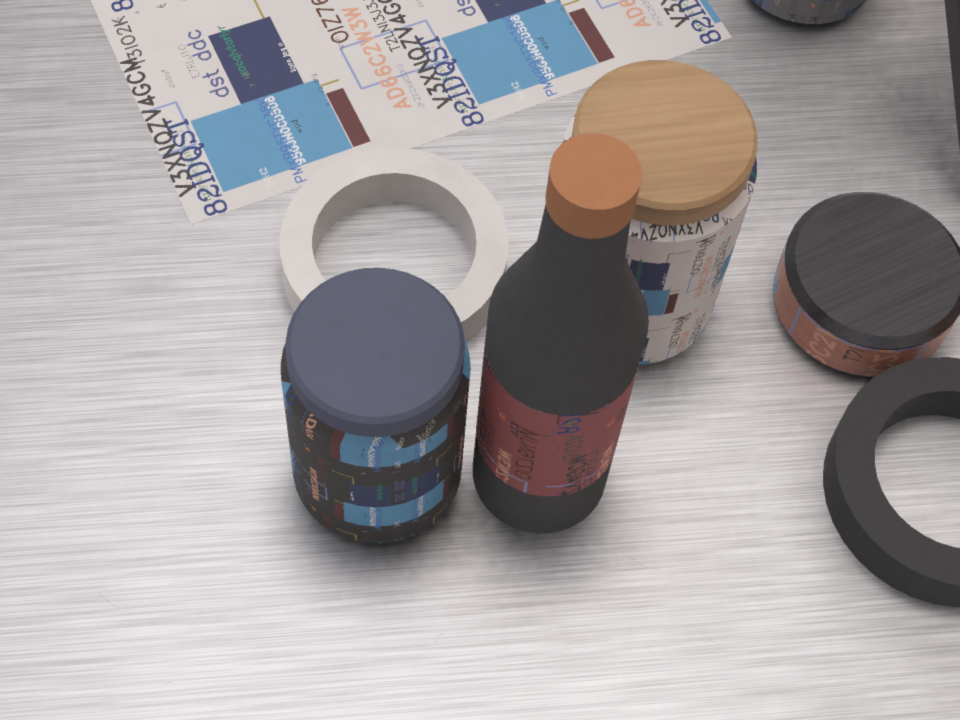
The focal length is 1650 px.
Q1. what depth is the point at (362, 263) at
Use meters.
A1. 0.782 m

Q2. Distance from camera: which is greater, the point at (417, 591) or the bottle @ (563, 346)?
A2. the point at (417, 591)

Q3. depth check: the jar @ (376, 403) beyond the can @ (868, 283)?
A3. no

Q4. Which is at a greater distance from the camera, the point at (271, 650) or the point at (347, 9)?
A4. the point at (347, 9)

Q5. Let me know the depth of the point at (476, 368). Use meters.
A5. 0.758 m

Q6. The point at (325, 370) or the point at (481, 190), which one's closer?
A6. the point at (325, 370)

Q7. What's the spatial distance between the bottle @ (563, 346) and the point at (347, 9) (meters)?
A7. 0.337 m

